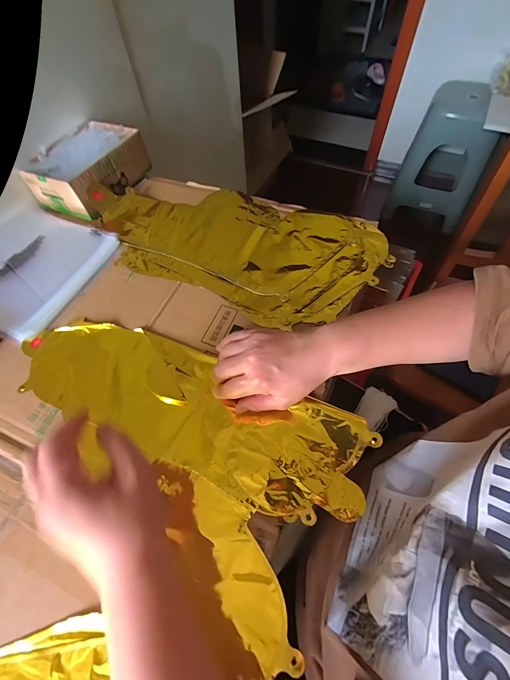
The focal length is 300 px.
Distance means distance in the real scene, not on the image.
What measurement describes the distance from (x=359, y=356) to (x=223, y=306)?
0.658ft

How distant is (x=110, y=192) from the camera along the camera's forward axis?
0.524 meters

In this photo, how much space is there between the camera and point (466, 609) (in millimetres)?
163

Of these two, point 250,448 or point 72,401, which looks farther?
point 72,401

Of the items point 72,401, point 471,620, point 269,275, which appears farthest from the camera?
point 269,275

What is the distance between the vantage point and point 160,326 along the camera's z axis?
0.410 metres

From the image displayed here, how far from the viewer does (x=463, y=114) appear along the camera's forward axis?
55.80 inches

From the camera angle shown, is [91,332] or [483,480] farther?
[91,332]

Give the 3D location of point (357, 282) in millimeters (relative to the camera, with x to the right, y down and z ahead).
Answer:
(149, -84, 435)

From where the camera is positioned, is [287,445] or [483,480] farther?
[287,445]

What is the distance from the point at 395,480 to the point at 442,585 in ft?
0.547

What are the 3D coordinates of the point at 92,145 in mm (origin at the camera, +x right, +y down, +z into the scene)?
(-300, -359, 552)

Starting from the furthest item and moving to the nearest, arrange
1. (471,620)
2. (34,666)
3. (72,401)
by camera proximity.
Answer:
(72,401)
(34,666)
(471,620)

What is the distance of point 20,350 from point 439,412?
795mm

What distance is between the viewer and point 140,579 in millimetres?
200

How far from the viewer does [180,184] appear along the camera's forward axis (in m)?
0.582

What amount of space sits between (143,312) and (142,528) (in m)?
0.284

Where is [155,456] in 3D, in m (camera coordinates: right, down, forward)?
(-0.107, 0.125, 0.321)

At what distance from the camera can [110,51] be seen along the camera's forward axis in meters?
0.570

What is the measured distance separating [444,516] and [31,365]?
0.465 meters

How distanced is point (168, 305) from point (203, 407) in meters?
0.164

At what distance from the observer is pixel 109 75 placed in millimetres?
597

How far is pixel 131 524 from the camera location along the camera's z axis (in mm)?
210
